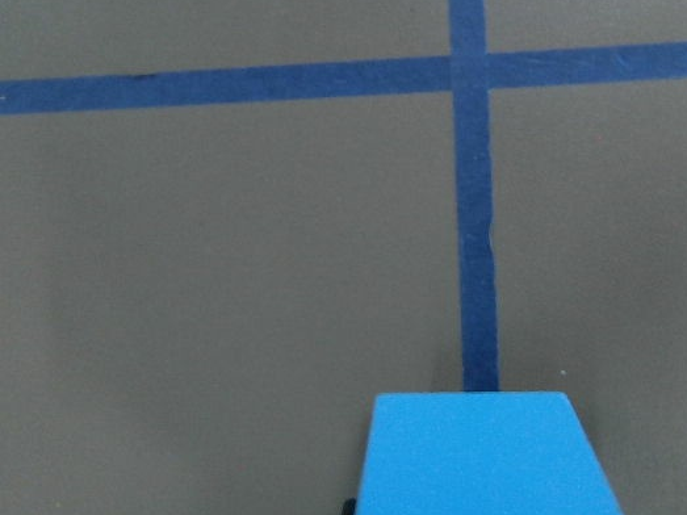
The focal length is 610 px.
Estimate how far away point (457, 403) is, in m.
0.14
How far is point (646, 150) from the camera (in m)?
0.17
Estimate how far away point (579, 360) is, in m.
0.17
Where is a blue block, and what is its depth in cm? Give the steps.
Pixel: (451, 455)
Edges: (367, 455), (594, 455)
Size in pixels = 594 − 367 = 227 px
Physical size ≈ 4.6 cm
Distance from the camera = focal length × physical size / size in pixels = 610 × 4.6 / 227 = 12.4 cm
